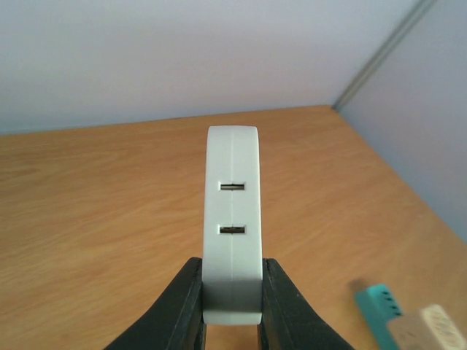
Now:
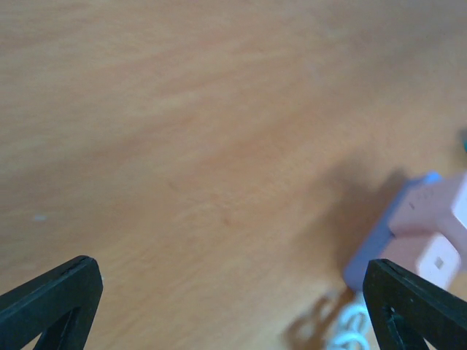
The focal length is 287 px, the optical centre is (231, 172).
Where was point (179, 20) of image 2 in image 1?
[113, 184]
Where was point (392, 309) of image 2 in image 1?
on the gripper
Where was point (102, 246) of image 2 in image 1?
out of view
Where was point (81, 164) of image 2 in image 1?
out of view
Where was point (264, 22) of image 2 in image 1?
[186, 186]
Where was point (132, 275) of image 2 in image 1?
out of view
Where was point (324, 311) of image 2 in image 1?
out of view
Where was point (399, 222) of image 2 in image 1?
out of view
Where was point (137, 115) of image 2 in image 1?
[51, 268]
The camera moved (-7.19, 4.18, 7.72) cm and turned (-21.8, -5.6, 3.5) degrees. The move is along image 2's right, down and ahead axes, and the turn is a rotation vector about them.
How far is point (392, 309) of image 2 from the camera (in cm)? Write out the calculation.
Same point in image 1: it moves with the camera, so can't triangulate
Depth by eye ≈ 7.8 cm
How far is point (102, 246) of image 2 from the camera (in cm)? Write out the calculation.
Same point in image 1: out of view, so can't triangulate
Depth by eye ≈ 21.4 cm
